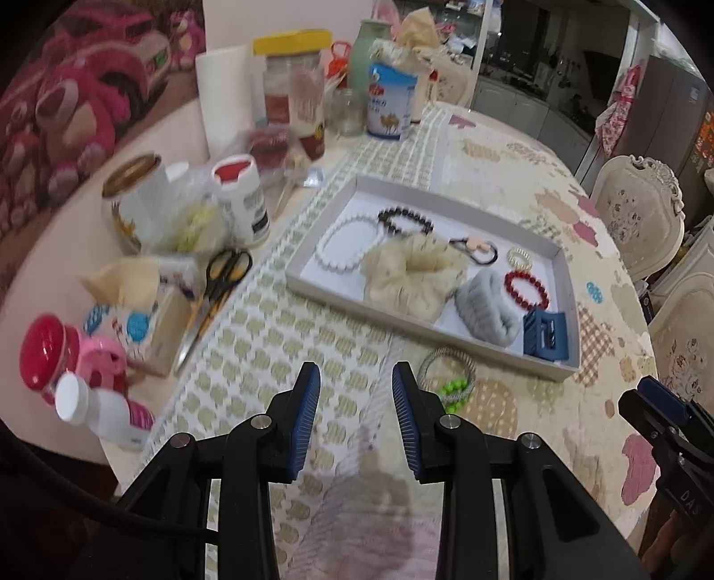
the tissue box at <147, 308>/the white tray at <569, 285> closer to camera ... the tissue box
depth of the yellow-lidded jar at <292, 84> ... 328 mm
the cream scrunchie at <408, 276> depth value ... 271 mm
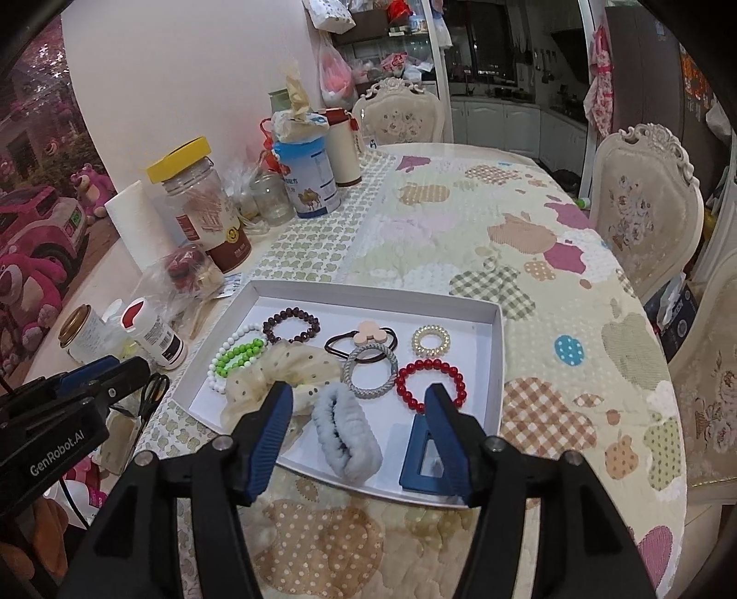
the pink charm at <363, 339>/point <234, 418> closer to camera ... point <234, 418>
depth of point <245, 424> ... 93 mm
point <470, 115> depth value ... 2334 mm
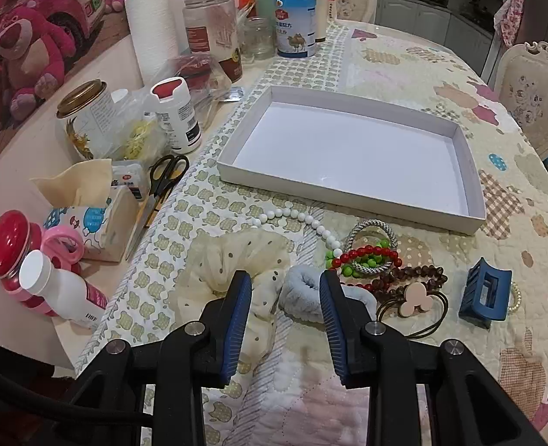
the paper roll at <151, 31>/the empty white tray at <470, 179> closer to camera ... the empty white tray
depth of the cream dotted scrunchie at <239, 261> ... 232 mm
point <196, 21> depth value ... 382 mm
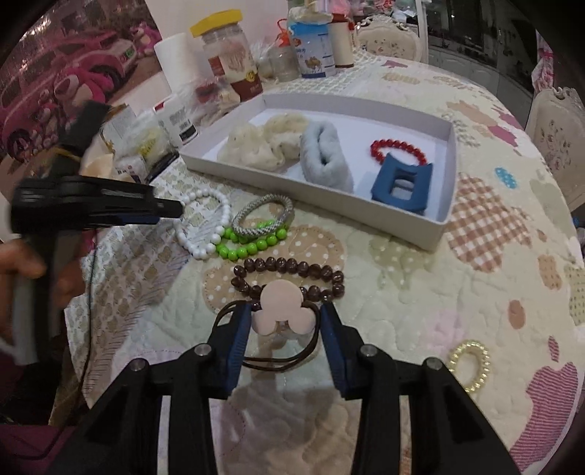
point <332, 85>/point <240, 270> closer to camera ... point <240, 270>
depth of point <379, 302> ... 146 mm
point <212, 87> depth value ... 368 mm
